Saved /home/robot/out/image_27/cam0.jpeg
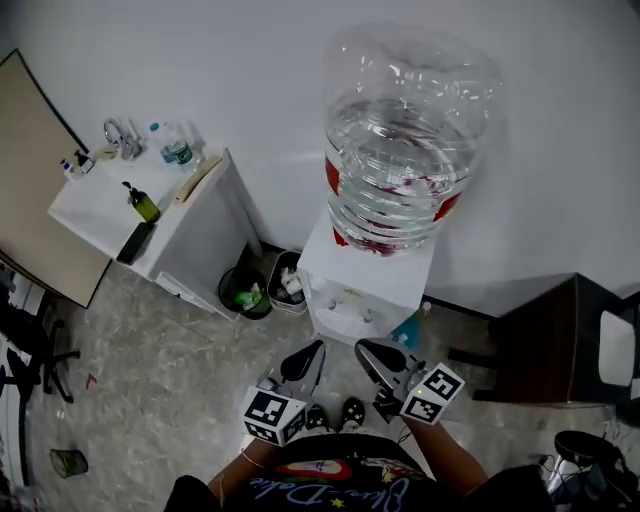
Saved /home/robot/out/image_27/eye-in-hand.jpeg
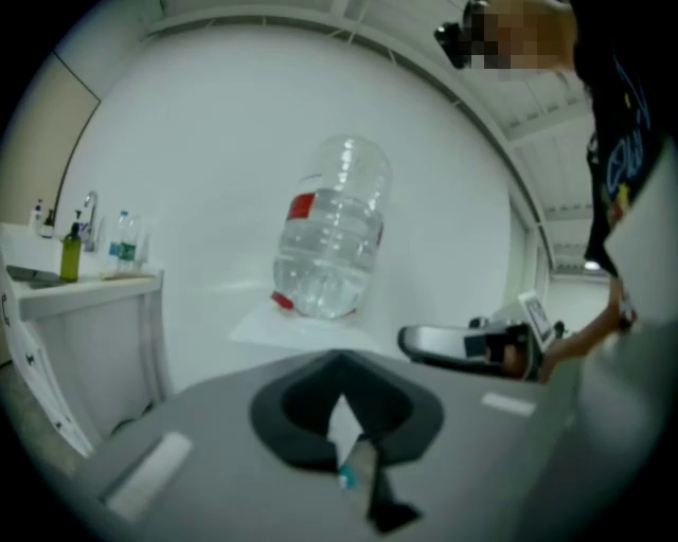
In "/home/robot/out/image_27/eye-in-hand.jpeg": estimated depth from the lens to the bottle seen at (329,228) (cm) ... 30.5
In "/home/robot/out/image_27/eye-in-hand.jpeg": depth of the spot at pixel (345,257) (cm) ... 31.9
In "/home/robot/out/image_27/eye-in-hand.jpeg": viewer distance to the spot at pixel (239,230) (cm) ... 49.3
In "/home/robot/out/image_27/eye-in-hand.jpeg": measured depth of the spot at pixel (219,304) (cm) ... 48.0
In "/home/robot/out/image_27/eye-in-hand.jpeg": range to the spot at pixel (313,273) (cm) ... 30.8
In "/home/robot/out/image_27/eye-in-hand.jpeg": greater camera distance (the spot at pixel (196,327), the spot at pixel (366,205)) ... spot at pixel (196,327)
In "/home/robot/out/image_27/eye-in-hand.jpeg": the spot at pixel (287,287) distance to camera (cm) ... 31.9
